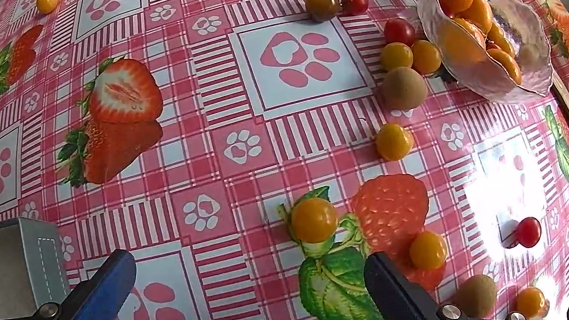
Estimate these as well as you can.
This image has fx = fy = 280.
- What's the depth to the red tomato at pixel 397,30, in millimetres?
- 139 millimetres
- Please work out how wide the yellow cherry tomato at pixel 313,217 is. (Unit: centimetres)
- 2.2 centimetres
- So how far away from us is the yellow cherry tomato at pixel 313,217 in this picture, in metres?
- 0.122 metres
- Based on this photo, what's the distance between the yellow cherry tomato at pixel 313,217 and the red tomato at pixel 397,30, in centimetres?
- 13.0 centimetres
